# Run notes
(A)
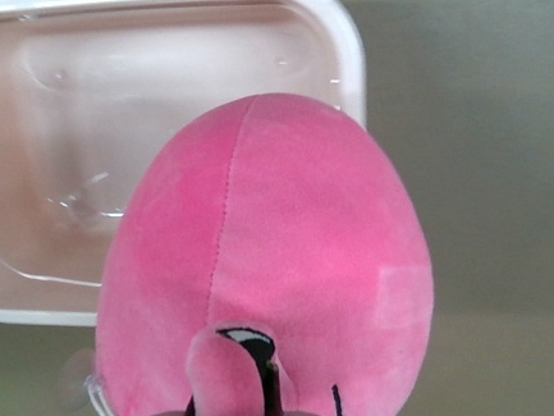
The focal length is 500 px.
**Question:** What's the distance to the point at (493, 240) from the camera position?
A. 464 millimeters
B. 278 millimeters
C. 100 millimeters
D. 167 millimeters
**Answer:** A

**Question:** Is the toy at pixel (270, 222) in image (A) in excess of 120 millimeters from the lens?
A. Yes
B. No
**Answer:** A

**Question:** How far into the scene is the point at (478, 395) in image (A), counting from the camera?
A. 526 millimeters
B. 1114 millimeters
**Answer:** A

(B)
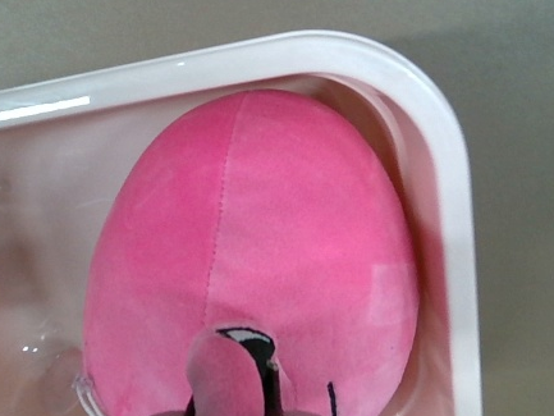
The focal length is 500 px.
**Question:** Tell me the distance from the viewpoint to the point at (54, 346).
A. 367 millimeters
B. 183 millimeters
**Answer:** A

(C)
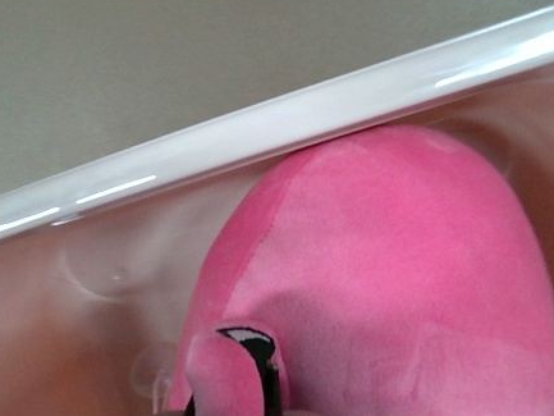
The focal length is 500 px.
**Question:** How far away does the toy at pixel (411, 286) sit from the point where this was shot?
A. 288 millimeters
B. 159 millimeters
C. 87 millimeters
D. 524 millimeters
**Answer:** B

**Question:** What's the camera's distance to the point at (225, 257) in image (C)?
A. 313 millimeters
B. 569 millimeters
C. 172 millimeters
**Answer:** C

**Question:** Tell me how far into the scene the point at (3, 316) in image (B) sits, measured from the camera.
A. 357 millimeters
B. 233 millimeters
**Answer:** A

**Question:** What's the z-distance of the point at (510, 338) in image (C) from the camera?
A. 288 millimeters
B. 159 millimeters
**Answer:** B

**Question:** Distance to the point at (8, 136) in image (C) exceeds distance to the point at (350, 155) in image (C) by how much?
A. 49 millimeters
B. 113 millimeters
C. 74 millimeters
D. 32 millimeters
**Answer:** B

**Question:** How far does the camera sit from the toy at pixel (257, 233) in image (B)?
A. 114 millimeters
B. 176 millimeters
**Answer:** B

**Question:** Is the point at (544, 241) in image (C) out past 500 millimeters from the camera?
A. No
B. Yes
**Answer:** A

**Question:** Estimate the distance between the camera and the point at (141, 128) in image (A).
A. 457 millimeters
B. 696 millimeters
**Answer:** A

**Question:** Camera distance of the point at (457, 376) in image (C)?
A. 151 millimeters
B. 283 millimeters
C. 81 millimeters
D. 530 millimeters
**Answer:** A

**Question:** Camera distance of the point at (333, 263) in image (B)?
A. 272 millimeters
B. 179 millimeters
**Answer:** B

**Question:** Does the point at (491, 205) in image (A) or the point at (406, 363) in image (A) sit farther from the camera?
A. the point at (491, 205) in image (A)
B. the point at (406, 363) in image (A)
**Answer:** A

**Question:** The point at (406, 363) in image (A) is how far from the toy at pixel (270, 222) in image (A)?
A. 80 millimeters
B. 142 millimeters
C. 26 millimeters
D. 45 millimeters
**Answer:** A

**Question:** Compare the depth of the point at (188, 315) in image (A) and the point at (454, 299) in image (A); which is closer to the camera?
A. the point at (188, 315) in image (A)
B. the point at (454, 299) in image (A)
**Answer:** A

